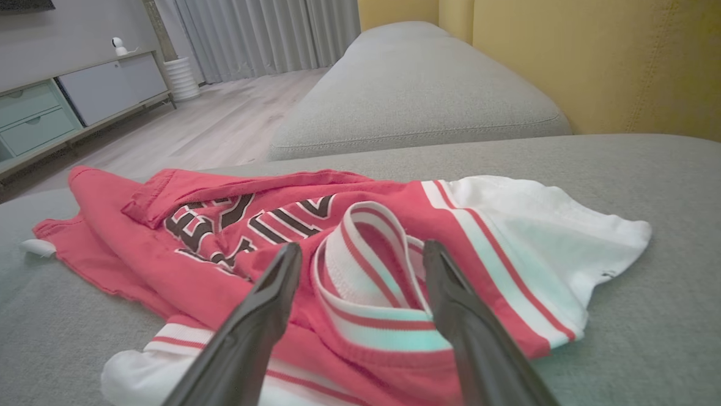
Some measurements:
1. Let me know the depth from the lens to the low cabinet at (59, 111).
1.76 meters
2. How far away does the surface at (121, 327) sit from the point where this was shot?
0.17 meters
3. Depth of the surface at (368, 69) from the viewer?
0.88 meters
